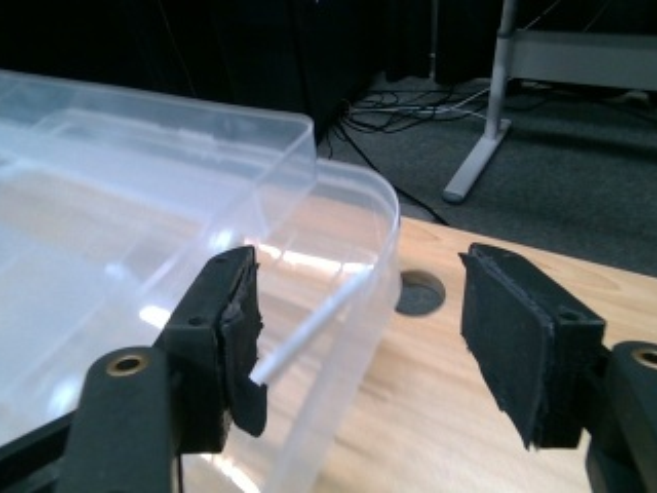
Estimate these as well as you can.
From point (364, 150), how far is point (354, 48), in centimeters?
approx. 46.1 cm
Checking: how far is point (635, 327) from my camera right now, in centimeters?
approx. 31.9 cm
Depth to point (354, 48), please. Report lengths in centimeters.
approx. 183.5 cm
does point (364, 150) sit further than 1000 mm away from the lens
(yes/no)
yes
